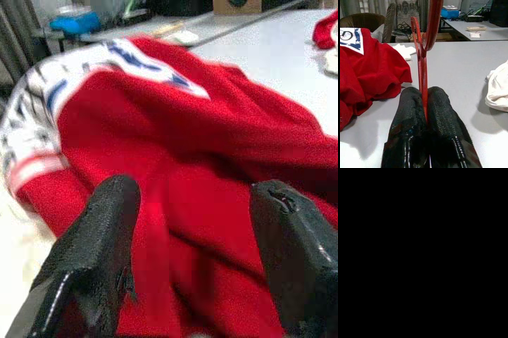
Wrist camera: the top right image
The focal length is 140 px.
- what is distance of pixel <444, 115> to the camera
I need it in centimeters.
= 6.4
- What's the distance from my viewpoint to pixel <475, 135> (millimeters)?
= 252
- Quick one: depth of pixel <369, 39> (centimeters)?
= 33.4
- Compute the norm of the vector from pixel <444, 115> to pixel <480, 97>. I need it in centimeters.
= 30.8
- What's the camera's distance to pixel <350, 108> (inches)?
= 9.8
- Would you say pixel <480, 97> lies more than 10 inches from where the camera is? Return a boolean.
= true
